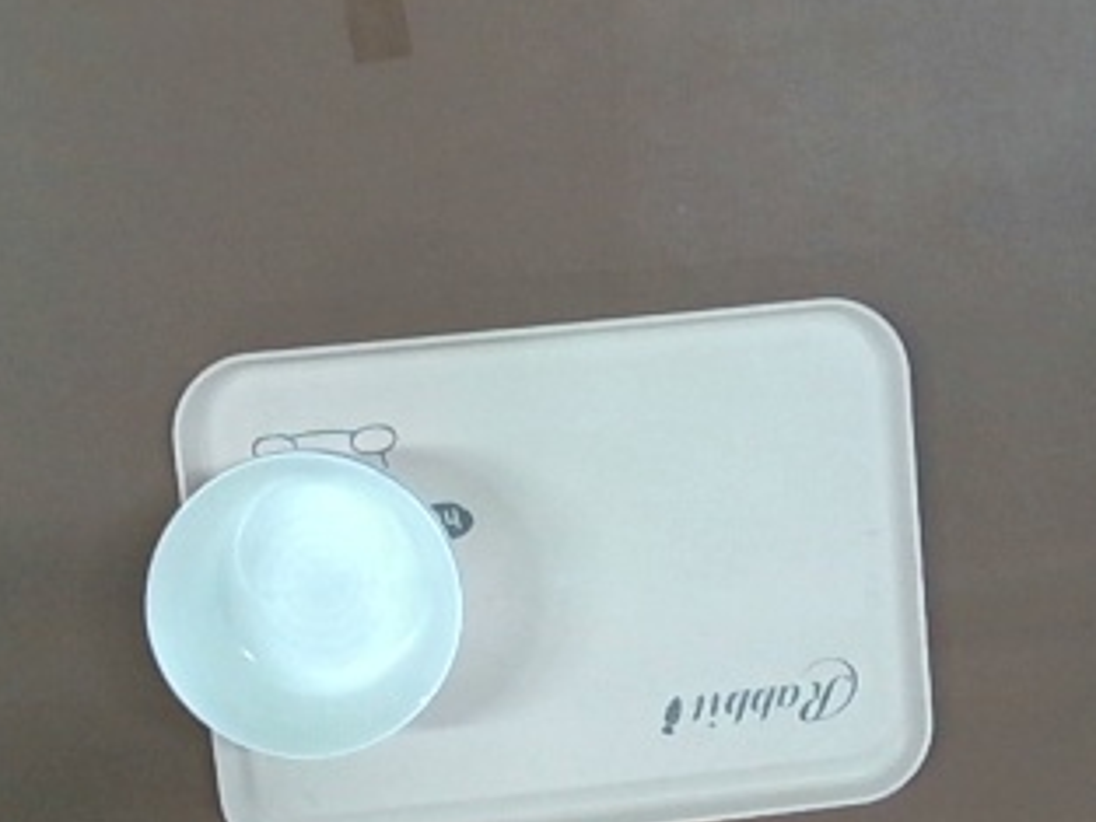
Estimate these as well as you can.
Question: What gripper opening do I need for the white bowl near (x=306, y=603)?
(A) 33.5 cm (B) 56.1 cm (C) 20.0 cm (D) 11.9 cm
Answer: (D)

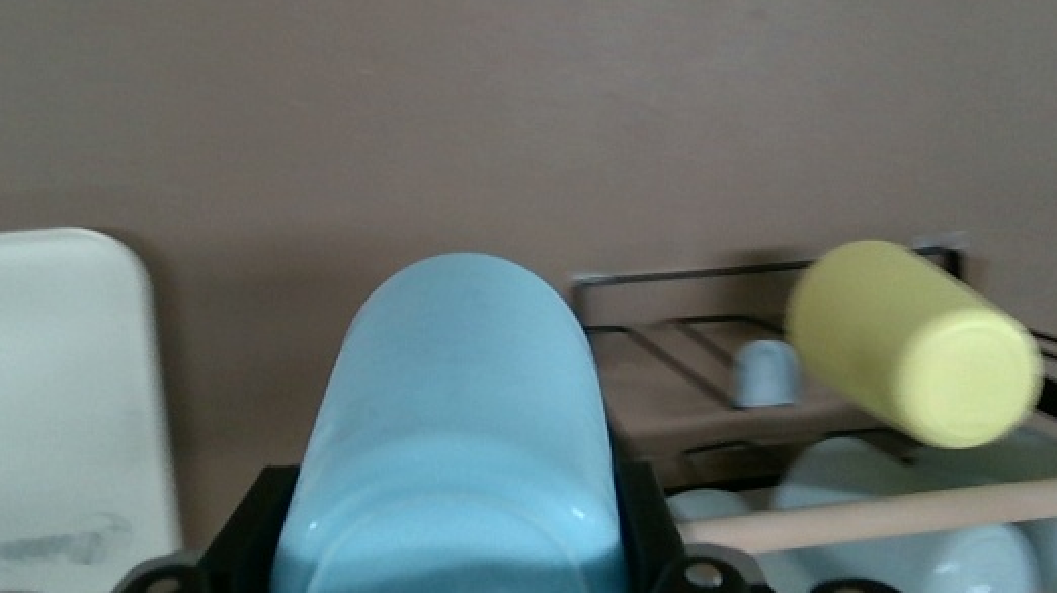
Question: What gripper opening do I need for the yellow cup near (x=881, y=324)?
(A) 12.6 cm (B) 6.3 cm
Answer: (B)

